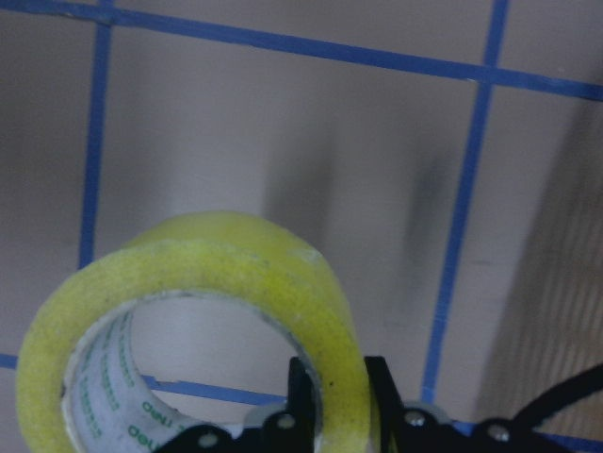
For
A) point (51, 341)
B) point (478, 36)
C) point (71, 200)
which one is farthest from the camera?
point (71, 200)

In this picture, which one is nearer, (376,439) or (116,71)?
(376,439)

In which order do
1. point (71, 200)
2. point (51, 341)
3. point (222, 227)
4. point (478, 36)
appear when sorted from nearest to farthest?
point (51, 341) < point (222, 227) < point (478, 36) < point (71, 200)

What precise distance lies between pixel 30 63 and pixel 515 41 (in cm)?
31.1

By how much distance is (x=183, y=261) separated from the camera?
0.123 meters

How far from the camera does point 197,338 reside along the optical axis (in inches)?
12.18

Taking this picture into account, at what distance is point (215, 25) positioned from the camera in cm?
27.6

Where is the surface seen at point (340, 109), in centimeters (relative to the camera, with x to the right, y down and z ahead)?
(2.4, -7.7, 28.3)

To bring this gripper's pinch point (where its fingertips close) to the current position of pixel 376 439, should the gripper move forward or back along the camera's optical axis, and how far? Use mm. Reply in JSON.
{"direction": "back", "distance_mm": 21}

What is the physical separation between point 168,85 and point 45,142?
0.091 meters

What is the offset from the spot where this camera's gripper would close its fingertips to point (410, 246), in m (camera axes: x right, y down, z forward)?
(0.061, -0.045, 0.136)

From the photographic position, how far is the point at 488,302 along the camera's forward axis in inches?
11.89

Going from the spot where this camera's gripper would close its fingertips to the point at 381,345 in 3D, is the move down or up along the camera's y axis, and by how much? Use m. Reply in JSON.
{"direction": "down", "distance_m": 0.025}

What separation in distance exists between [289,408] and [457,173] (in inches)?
8.45

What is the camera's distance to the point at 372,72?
0.279 meters

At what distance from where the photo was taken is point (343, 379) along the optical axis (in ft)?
0.435

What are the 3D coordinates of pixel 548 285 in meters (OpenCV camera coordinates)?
(0.169, 0.039, 0.300)

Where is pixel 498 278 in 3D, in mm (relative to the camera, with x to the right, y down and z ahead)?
(134, 35, 299)

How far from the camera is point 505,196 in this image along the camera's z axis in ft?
0.953

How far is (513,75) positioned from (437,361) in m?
0.198

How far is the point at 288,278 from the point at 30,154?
0.828 feet

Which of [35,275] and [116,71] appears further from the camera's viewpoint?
[35,275]

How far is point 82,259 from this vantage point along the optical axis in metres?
0.302

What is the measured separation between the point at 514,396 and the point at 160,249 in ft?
0.962

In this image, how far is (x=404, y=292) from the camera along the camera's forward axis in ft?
0.990

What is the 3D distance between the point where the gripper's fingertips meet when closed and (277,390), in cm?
16.8

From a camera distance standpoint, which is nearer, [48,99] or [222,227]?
[222,227]
